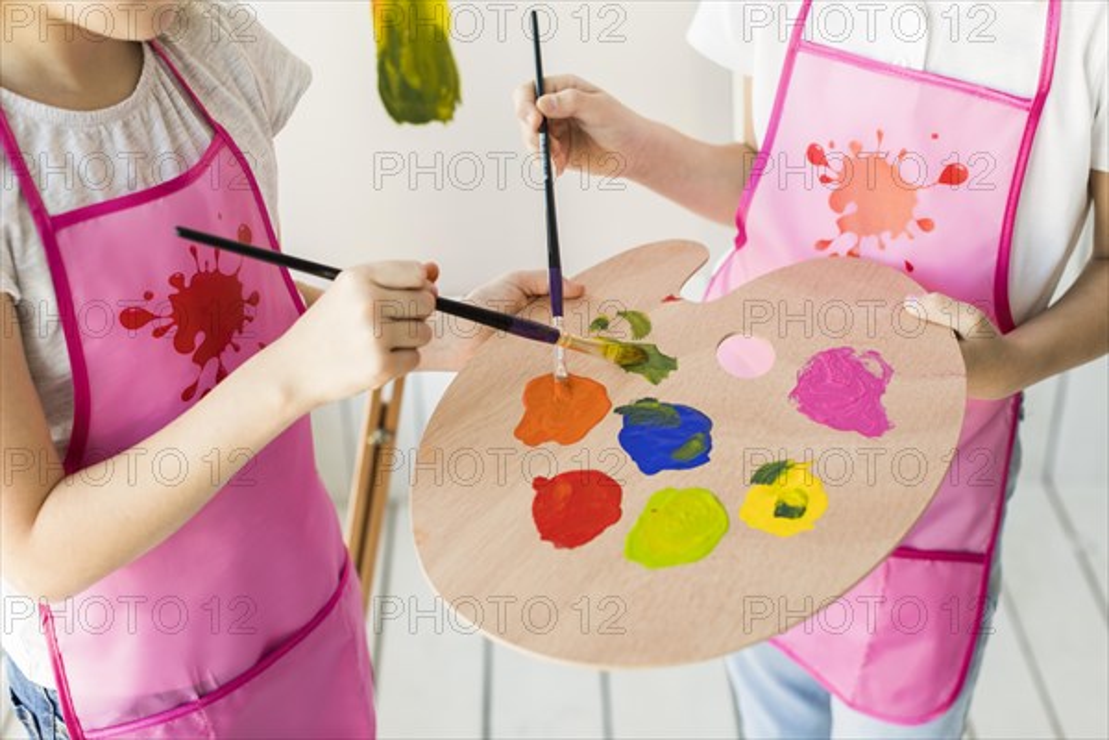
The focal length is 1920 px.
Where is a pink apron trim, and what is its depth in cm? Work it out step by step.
Pixel: (917, 74)
Endpoints: (799, 45), (1030, 104)
Size in the image = √((1030 − 799)² + (104 − 45)²) = 238 px
Physical size ≈ 15.7 cm
Distance from the camera = focal length × physical size / size in the image = 1920 × 15.7 / 238 = 126.7 cm
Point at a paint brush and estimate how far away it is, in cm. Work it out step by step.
Pixel: (451, 308)
Endpoints: (178, 230), (647, 363)
Size in the image = √((647 − 178)² + (363 − 230)²) = 487 px
Physical size ≈ 31.0 cm
Distance from the camera = focal length × physical size / size in the image = 1920 × 31.0 / 487 = 122.2 cm
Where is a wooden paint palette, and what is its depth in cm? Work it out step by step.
Pixel: (742, 450)
Endpoints: (427, 568), (960, 361)
Size in the image = √((960 − 427)² + (568 − 361)²) = 572 px
Physical size ≈ 34.1 cm
Distance from the camera = focal length × physical size / size in the image = 1920 × 34.1 / 572 = 114.5 cm
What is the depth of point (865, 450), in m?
1.153
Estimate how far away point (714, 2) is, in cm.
140.7
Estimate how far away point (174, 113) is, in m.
1.189
